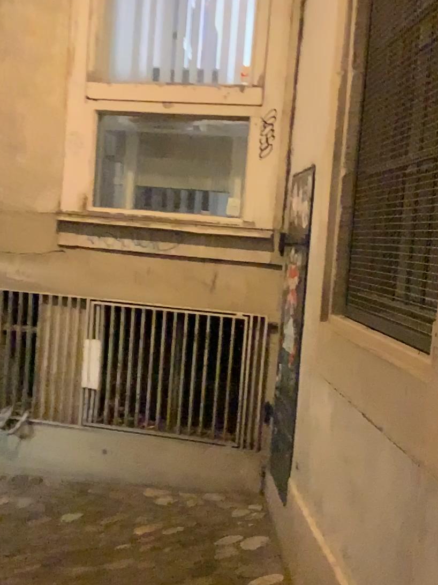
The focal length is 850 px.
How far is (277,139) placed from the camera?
354cm

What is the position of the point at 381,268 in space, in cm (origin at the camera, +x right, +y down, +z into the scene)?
(43, -6, 220)

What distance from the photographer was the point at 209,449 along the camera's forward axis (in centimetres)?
385

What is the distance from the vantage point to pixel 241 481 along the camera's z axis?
3742 millimetres

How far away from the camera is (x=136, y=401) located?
3940 millimetres

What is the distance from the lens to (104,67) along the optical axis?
4013 mm

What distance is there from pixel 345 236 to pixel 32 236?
1.97 m

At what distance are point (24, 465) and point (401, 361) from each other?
2754mm

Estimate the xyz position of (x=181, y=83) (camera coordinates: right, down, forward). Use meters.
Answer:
(-0.19, -1.03, 4.19)

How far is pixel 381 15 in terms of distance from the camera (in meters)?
2.35

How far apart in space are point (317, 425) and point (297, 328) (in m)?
0.63

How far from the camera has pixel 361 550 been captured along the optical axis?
76.0 inches

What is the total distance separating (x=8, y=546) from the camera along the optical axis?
3.15m

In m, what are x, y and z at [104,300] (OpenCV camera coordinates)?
(-0.53, 0.04, 3.92)

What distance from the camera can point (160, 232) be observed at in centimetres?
382
